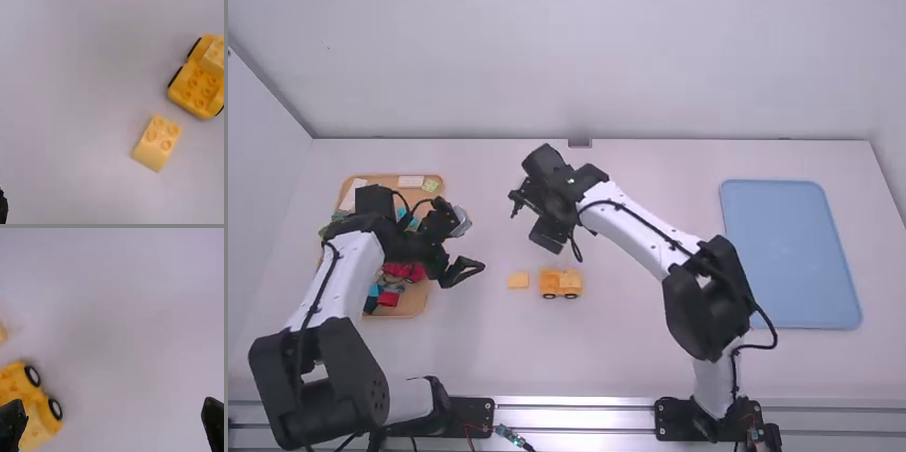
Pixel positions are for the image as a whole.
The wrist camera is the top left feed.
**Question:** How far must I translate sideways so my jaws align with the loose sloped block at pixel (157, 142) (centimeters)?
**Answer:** About 3.0 cm right.

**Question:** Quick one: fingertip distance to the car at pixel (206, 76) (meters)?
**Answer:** The car at pixel (206, 76) is 0.215 m away.

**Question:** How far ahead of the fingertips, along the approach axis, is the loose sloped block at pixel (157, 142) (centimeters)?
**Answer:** I'd say 13.5 cm.

